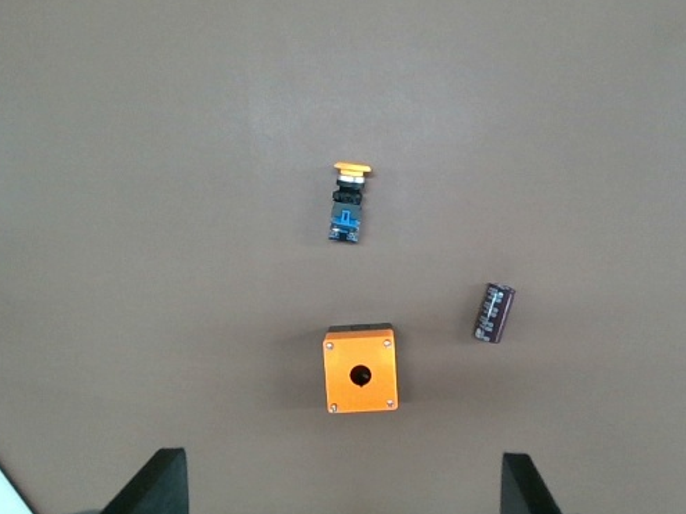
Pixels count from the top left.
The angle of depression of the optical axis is 82 deg.
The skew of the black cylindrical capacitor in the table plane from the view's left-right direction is 73 deg.
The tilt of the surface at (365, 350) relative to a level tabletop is 2 deg.
